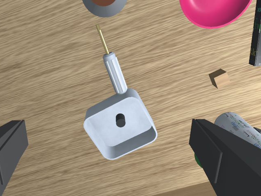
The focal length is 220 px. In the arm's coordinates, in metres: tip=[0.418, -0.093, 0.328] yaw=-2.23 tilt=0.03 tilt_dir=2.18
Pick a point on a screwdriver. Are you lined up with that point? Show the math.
Screwdriver: at (113, 67)
Spot straight below the gripper: (109, 43)
Error right in the picture ≈ 0.006 m
Error up in the picture ≈ -0.037 m
Picture right, in the arm's axes = (cos(yaw), sin(yaw)) = (cos(-2.23), sin(-2.23)) = (-0.612, -0.790)
Picture up, in the arm's axes = (-sin(yaw), cos(yaw)) = (0.790, -0.612)
Move = error right * picture right + error up * picture up = 0.006 * (-0.612, -0.790) + (-0.037) * (0.790, -0.612) = (-0.033, 0.018) m
Goal = tip + move = (0.418, -0.093) + (-0.033, 0.018) = (0.385, -0.075) m
Distance to move = sqrt((-0.033)^2 + 0.018^2) = 0.038 m
Lined up (within 0.02 m)? 0.038 >= 0.02, so no
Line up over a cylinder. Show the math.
Cylinder: at (120, 120)
Spot straight below the gripper: (109, 43)
Error right in the picture ≈ 0.020 m
Error up in the picture ≈ -0.139 m
Picture right, in the arm's axes = (cos(yaw), sin(yaw)) = (cos(-2.23), sin(-2.23)) = (-0.612, -0.790)
Picture up, in the arm's axes = (-sin(yaw), cos(yaw)) = (0.790, -0.612)
Move = error right * picture right + error up * picture up = 0.020 * (-0.612, -0.790) + (-0.139) * (0.790, -0.612) = (-0.122, 0.069) m
Goal = tip + move = (0.418, -0.093) + (-0.122, 0.069) = (0.296, -0.024) m
Distance to move = sqrt((-0.122)^2 + 0.069^2) = 0.140 m
Lined up before the move (within 0.02 m)? 0.140 >= 0.02, so no
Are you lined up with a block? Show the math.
Block: at (219, 78)
Spot straight below the gripper: (109, 43)
Error right in the picture ≈ 0.194 m
Error up in the picture ≈ -0.057 m
Picture right, in the arm's axes = (cos(yaw), sin(yaw)) = (cos(-2.23), sin(-2.23)) = (-0.612, -0.790)
Picture up, in the arm's axes = (-sin(yaw), cos(yaw)) = (0.790, -0.612)
Move = error right * picture right + error up * picture up = 0.194 * (-0.612, -0.790) + (-0.057) * (0.790, -0.612) = (-0.164, -0.118) m
Goal = tip + move = (0.418, -0.093) + (-0.164, -0.118) = (0.254, -0.211) m
Distance to move = sqrt((-0.164)^2 + (-0.118)^2) = 0.202 m
Lined up (within 0.02 m)? 0.202 >= 0.02, so no
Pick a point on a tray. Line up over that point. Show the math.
Tray: at (116, 136)
Spot straight below the gripper: (109, 43)
Error right in the picture ≈ 0.014 m
Error up in the picture ≈ -0.189 m
Picture right, in the arm's axes = (cos(yaw), sin(yaw)) = (cos(-2.23), sin(-2.23)) = (-0.612, -0.790)
Picture up, in the arm's axes = (-sin(yaw), cos(yaw)) = (0.790, -0.612)
Move = error right * picture right + error up * picture up = 0.014 * (-0.612, -0.790) + (-0.189) * (0.790, -0.612) = (-0.158, 0.105) m
Goal = tip + move = (0.418, -0.093) + (-0.158, 0.105) = (0.260, 0.012) m
Distance to move = sqrt((-0.158)^2 + 0.105^2) = 0.190 m
Lined up before the move (within 0.02 m)? 0.190 >= 0.02, so no
